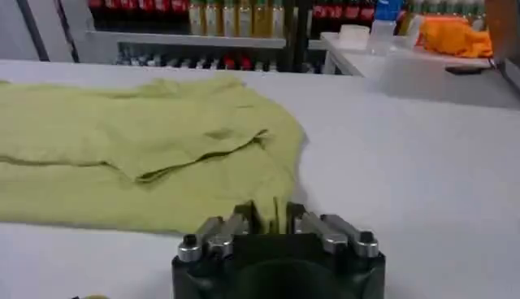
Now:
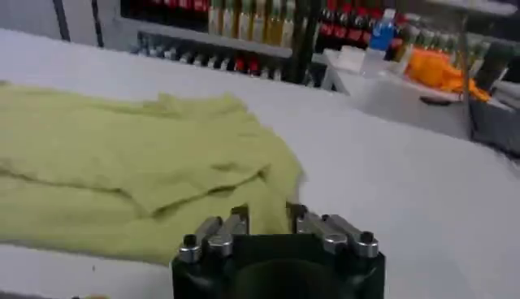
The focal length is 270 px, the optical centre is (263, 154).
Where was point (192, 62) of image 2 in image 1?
[179, 67]
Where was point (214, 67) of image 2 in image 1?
[204, 68]
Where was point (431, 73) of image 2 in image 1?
[449, 39]
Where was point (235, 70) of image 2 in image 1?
[226, 69]
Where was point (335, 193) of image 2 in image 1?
[387, 215]
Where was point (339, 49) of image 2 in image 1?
[338, 30]
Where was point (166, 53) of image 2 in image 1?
[149, 62]
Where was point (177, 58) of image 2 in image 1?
[162, 65]
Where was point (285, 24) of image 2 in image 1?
[274, 12]
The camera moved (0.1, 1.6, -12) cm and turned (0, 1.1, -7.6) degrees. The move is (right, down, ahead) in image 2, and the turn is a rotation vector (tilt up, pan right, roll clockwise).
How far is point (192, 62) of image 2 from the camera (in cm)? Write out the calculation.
Match in image 1: (179, 67)
Lens distortion: small
Without the rotation = (179, 67) rotated by (0, -1.1, 7.6) degrees = (186, 56)
Disparity in x = 186 - 192 = -6 px, too small to triangulate
Depth ≈ 142.2 cm
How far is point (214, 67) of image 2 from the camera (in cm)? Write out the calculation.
Match in image 1: (204, 68)
Lens distortion: small
Without the rotation = (204, 68) rotated by (0, -1.1, 7.6) degrees = (211, 60)
Disparity in y = 60 - 67 = -7 px, too small to triangulate
Depth ≈ 141.7 cm
